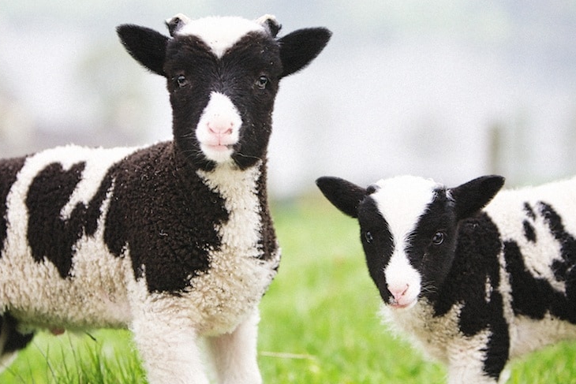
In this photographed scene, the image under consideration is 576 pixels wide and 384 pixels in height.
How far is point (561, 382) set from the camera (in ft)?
14.1

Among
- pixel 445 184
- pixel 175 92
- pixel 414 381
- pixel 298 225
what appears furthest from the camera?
pixel 298 225

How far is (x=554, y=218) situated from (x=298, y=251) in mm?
5930

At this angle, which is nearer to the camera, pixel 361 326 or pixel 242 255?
pixel 242 255

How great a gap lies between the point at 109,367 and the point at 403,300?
171 cm

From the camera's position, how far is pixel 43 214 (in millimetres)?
3156

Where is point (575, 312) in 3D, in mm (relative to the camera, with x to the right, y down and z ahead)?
(1377, 579, 3438)

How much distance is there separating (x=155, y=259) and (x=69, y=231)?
489 mm

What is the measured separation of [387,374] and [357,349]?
563mm

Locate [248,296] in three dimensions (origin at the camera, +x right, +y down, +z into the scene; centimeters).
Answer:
(-17, 45, 300)

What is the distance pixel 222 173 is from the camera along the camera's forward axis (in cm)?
289

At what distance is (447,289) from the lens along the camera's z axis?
11.0ft

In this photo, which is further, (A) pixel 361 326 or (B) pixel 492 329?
(A) pixel 361 326

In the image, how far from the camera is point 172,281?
2.88m

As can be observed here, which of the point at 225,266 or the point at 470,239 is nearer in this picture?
the point at 225,266

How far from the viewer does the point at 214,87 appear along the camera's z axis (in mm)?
2756

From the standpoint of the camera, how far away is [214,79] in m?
2.79

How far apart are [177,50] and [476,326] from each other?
72.8 inches

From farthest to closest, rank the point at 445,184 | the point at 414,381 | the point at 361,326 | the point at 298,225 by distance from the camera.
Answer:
the point at 298,225, the point at 361,326, the point at 414,381, the point at 445,184

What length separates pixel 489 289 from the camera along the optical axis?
338cm

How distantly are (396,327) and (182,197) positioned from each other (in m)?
1.34

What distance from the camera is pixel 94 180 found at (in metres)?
3.21

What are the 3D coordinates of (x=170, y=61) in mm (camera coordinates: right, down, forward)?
(-492, -547, 2901)
